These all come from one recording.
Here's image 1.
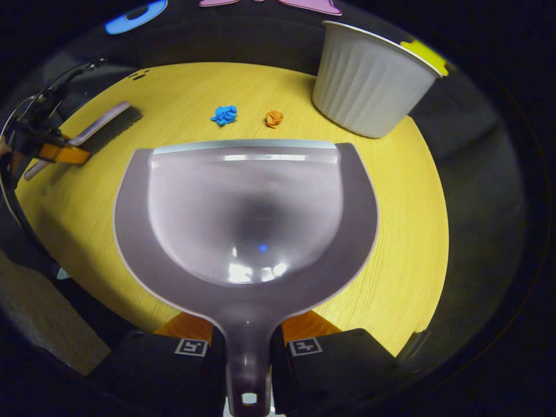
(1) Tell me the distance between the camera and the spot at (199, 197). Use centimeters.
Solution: 15.7
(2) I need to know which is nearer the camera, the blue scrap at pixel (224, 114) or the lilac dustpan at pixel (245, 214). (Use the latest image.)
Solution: lilac dustpan
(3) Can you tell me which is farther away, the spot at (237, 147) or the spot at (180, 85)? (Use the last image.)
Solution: spot at (180, 85)
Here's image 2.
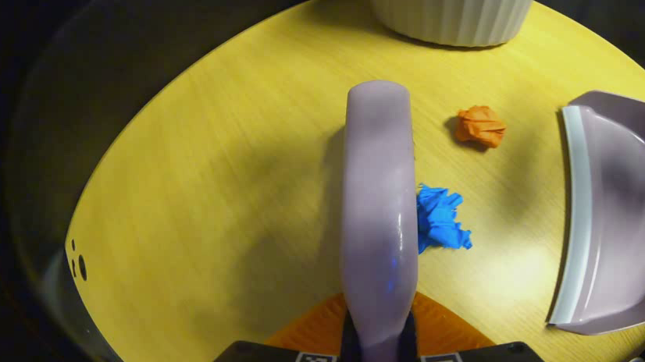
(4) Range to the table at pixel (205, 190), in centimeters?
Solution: 22.0
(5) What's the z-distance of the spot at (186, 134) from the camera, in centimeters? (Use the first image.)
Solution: 25.2
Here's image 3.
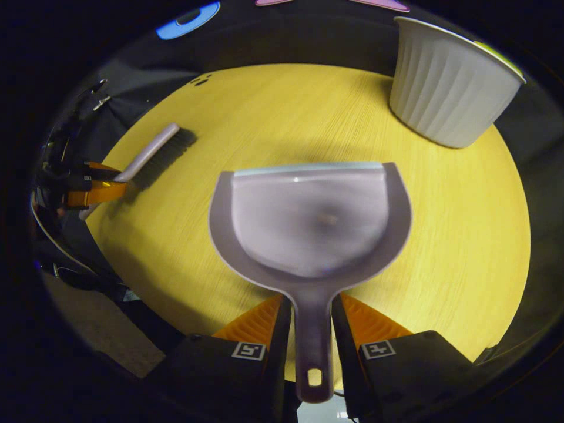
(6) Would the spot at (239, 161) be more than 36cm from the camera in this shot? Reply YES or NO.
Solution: NO
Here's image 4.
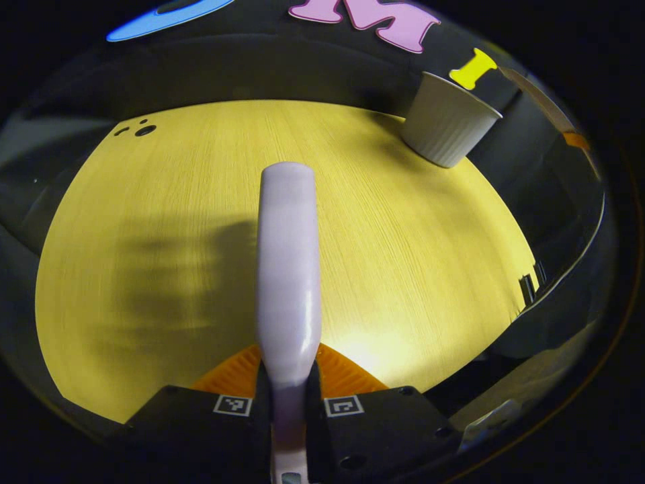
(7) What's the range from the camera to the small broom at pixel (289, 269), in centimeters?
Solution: 11.1
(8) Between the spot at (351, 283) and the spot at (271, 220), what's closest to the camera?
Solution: spot at (271, 220)
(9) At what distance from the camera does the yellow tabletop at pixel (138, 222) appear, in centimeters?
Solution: 20.8
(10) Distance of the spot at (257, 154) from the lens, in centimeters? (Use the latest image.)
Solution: 31.8
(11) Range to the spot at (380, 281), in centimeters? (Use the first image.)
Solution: 20.5
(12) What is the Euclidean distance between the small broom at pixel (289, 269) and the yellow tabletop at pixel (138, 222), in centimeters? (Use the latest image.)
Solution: 25.1
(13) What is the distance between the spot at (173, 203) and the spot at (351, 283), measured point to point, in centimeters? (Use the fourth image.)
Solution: 26.0
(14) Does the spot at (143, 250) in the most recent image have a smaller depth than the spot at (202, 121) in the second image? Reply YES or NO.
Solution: YES
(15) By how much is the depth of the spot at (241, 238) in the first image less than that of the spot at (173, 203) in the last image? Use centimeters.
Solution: 8.2
